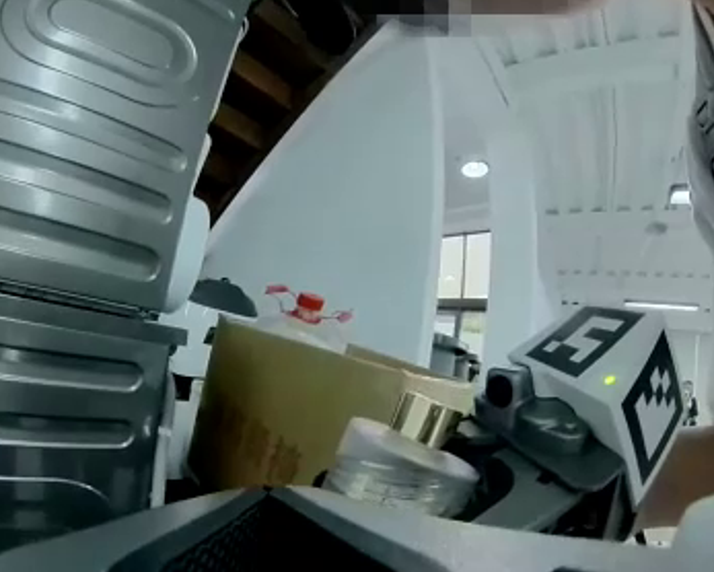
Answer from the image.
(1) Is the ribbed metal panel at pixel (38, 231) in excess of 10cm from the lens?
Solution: yes
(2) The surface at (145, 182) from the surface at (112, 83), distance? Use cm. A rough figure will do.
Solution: 18
